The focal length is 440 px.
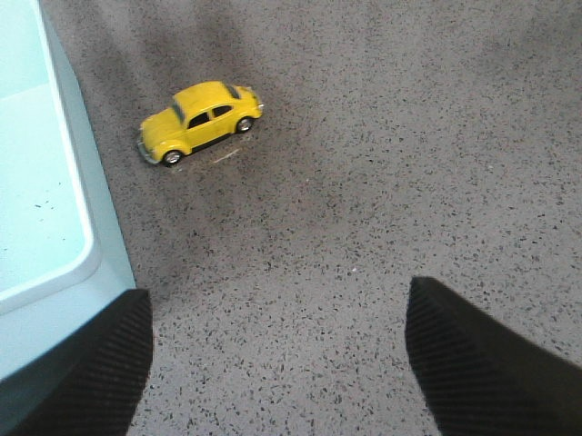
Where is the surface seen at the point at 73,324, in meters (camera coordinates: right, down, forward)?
(-0.121, 0.070, 0.249)

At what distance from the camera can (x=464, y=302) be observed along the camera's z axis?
0.310ft

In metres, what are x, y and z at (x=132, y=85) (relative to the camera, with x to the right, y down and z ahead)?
(-0.161, -0.114, 0.454)

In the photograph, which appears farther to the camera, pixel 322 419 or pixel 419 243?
pixel 419 243

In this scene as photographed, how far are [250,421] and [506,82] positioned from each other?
343 mm

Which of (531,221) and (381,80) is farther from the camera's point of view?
(381,80)

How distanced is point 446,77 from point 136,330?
1.259ft

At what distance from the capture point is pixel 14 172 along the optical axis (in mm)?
391

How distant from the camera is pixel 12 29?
16.05 inches

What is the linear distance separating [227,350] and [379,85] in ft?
0.887

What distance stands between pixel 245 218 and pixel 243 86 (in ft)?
0.510

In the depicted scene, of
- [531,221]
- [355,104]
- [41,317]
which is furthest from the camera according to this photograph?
[355,104]

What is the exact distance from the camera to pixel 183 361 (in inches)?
11.22

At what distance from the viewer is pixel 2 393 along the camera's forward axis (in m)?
0.068

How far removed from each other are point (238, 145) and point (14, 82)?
24.2 centimetres

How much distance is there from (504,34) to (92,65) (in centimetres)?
42.1

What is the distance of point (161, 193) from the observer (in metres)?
0.369

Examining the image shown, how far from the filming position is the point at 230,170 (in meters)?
0.377

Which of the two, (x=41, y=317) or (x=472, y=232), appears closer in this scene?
(x=41, y=317)

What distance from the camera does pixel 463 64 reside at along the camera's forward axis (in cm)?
41.8

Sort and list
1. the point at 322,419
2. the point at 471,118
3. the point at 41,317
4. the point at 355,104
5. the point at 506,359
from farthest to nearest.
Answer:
the point at 355,104, the point at 471,118, the point at 322,419, the point at 41,317, the point at 506,359

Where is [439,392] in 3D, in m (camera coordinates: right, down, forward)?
(0.031, 0.040, 0.093)

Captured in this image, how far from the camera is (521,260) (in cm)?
30.3
